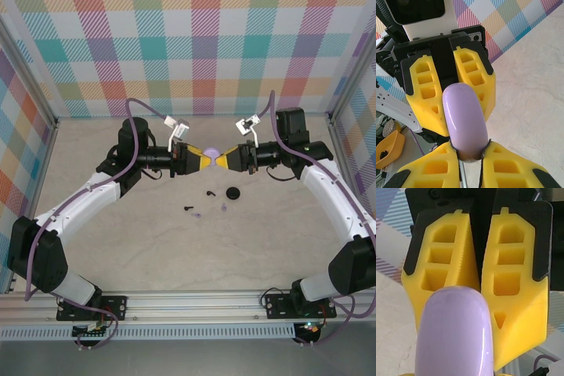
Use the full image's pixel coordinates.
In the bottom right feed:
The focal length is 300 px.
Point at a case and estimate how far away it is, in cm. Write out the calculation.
Position in the image: (454, 355)
Edges: (415, 371), (493, 371)
Apparent size = 493 - 415 = 78 px
Real size: about 1.9 cm
Depth = focal length * real size / apparent size = 300 * 1.9 / 78 = 7.3 cm
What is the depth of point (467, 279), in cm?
13.7
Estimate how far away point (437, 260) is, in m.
0.13
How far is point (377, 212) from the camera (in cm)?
68.4
